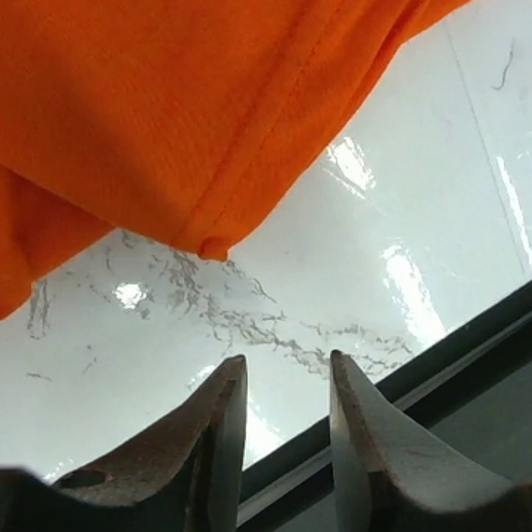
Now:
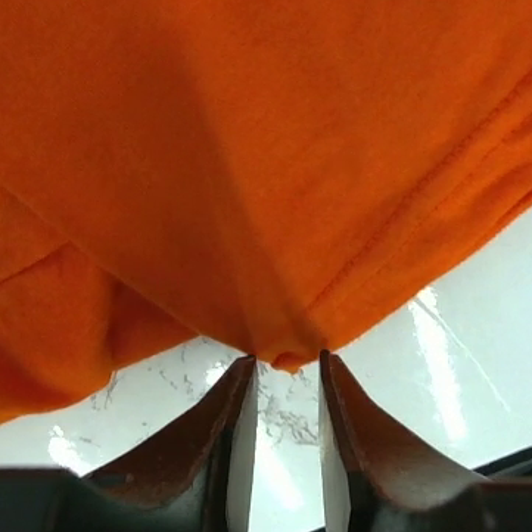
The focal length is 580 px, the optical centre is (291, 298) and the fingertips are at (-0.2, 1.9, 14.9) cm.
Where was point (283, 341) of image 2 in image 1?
[201, 223]
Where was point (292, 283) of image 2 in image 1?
[191, 154]
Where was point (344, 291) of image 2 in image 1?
[245, 156]
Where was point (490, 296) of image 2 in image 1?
[398, 153]
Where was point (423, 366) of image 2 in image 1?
[351, 239]
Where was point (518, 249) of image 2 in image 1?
[413, 96]
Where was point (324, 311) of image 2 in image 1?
[232, 182]
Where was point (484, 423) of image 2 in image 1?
[431, 292]
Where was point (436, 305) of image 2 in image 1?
[345, 169]
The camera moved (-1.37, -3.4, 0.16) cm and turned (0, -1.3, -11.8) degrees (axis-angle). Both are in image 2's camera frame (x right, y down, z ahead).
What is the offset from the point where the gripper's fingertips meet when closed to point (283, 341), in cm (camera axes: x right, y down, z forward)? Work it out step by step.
Same point in image 1: (201, 223)
Lens distortion: small
Without the rotation = (201, 223) rotated by (0, 1.3, 11.8) degrees = (232, 208)
Disparity in y = 208 - 341 = -133 px
Pixels from centre = 208 - 298 = -90 px
Depth = (focal length * move down - pixels from centre * move ahead) / disparity = (580 * (-3.4) - (-90) * 0.16) / (-133) = (-1972 - (-14.4)) / (-133) = -1957.6 / (-133) = 14.7 cm
Right of the camera = (x - centre x) * depth / focal length = (283 - 291) * 14.7 / 580 = -0.2 cm
Down from the camera = (y - centre y) * depth / focal length = (341 - 298) * 14.7 / 580 = 1.1 cm
Offset = (right, down, depth) - fingertips = (-0.2, 1.1, 14.7) - (-0.2, 1.9, 14.9) = (0.0, -0.8, -0.2) cm
Between the fingers? yes
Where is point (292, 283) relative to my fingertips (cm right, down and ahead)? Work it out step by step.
Same point in image 1: (191, 154)
Lens distortion: small
Without the rotation = (191, 154) rotated by (0, 1.3, 11.8) degrees = (236, 138)
Disparity in y = 138 - 283 = -145 px
Pixels from centre = 138 - 298 = -160 px
Depth = (focal length * move down - pixels from centre * move ahead) / disparity = (580 * (-3.4) - (-160) * 0.16) / (-145) = (-1972 - (-25.6)) / (-145) = -1946.4 / (-145) = 13.4 cm
Right of the camera = (x - centre x) * depth / focal length = (292 - 291) * 13.4 / 580 = 0.0 cm
Down from the camera = (y - centre y) * depth / focal length = (283 - 298) * 13.4 / 580 = -0.3 cm
Offset = (right, down, depth) - fingertips = (0.0, -0.3, 13.4) - (-0.2, 1.9, 14.9) = (0.2, -2.2, -1.5) cm
Between the fingers? no
